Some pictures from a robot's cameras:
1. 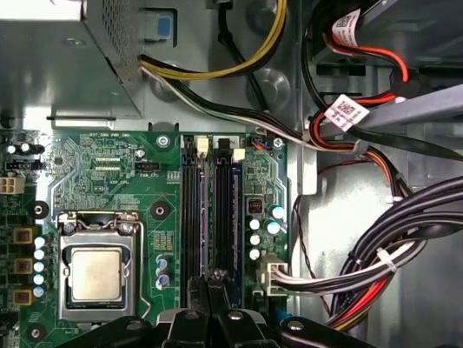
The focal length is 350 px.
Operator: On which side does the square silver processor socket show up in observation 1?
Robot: Left
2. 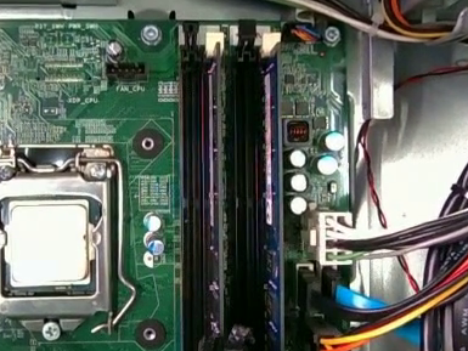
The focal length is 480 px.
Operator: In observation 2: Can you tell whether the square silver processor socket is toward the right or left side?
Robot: Left
